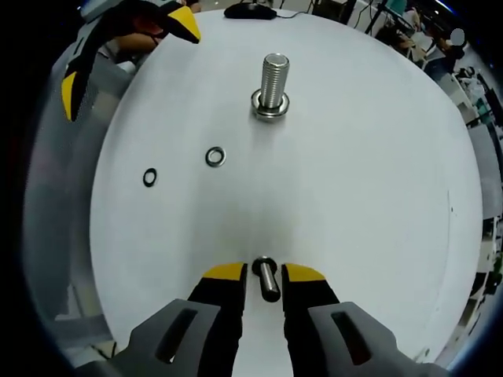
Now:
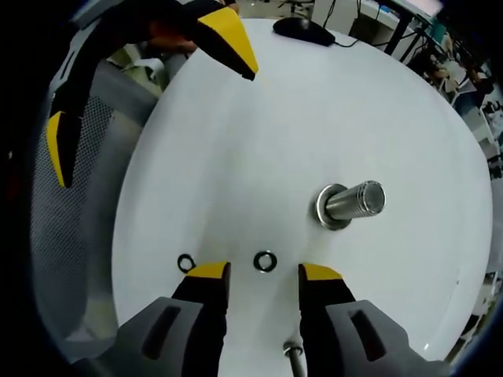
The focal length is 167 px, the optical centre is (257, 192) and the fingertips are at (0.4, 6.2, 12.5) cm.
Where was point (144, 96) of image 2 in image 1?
[121, 75]
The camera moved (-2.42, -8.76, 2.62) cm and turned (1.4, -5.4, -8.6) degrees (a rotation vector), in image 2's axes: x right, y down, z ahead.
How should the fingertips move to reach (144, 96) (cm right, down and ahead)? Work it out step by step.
Match in image 1: (121, 75)
Lens distortion: too large to triangulate
Depth by eye: about 15.4 cm
Right of the camera: about -14.7 cm
Down from the camera: about -12.4 cm
Offset = (right, down, depth) - fingertips = (-14.7, -12.4, 15.4) - (0.4, 6.2, 12.5) = (-15.1, -18.6, 2.9) cm
Between the fingers? no
